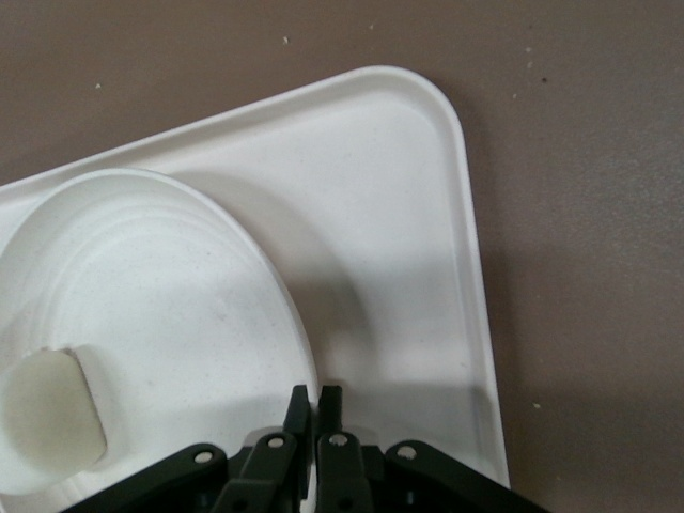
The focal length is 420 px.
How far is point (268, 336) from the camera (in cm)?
17.2
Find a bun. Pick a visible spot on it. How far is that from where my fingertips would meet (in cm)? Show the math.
Where the fingertips would meet: at (317, 408), depth ≈ 16.4 cm
Bun: at (48, 410), depth ≈ 19.3 cm
Ahead = object depth - fingertip depth = 19.3 - 16.4 = 2.9 cm
Right of the fingertips ≈ -12.9 cm
Down from the fingertips ≈ 1.2 cm
Straight-line distance = √(ahead² + right² + down²) = √(2.9² + (-12.9)² + 1.2²) = 13.3 cm
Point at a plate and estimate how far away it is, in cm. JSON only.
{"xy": [161, 300], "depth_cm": 19.2}
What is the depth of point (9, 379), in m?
0.19
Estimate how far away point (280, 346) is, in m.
0.17
